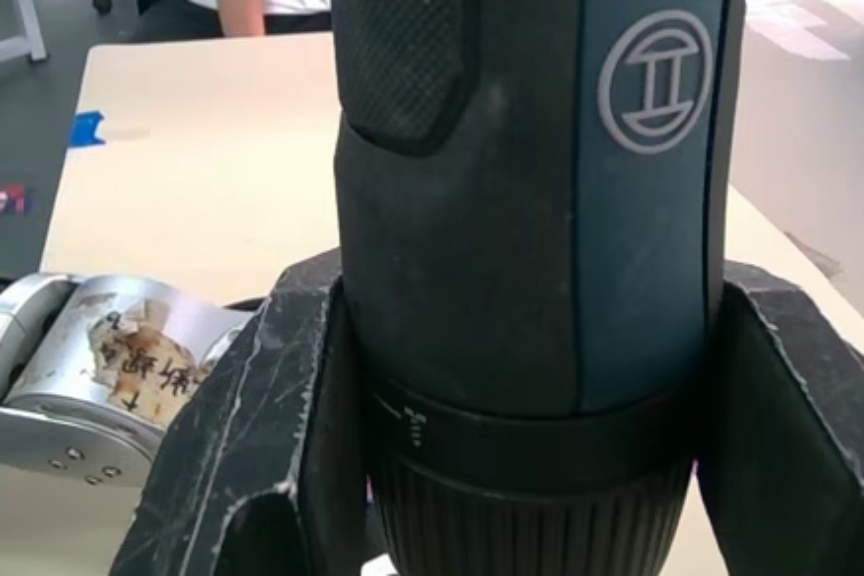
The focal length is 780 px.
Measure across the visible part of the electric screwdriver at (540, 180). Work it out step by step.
Actual span ≈ 3.5 cm
Opposite edges: (336, 180), (726, 180)
Apparent span = 726 − 336 = 390 px
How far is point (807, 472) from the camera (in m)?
0.06
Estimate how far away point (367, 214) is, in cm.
6.9
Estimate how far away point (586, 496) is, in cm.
7.3
